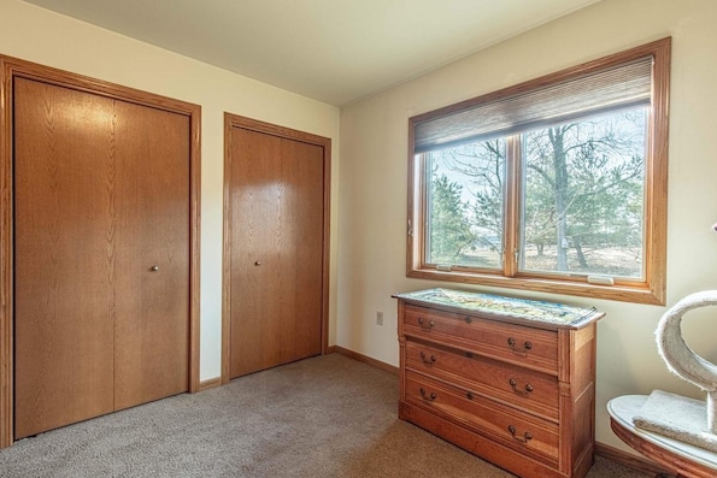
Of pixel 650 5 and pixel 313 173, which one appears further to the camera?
pixel 313 173

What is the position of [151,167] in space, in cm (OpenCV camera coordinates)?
(-145, -50, 251)

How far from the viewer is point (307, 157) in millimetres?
3433

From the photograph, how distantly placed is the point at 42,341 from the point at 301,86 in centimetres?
259

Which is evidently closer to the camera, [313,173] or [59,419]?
[59,419]

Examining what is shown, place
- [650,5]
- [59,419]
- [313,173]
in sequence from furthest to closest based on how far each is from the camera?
[313,173], [59,419], [650,5]

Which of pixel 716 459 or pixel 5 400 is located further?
pixel 5 400

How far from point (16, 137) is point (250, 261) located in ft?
5.39

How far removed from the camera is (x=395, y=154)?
3.10 m

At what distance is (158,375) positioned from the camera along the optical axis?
256cm

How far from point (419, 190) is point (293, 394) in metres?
1.88

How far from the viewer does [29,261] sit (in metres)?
2.07

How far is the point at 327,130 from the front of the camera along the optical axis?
3565mm

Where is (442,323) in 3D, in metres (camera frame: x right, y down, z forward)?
(0.50, 0.50, 2.13)

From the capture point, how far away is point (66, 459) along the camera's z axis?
1.88 m

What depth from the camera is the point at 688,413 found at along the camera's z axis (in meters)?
1.49

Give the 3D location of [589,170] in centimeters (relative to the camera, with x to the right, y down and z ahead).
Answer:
(134, -40, 211)

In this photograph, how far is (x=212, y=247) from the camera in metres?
2.80

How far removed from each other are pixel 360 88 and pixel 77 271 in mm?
2513

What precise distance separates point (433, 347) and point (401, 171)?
59.2 inches

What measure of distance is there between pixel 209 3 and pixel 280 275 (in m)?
2.08

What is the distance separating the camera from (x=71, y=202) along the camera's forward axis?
7.22 ft

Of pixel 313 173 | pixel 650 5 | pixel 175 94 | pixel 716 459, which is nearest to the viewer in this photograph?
pixel 716 459
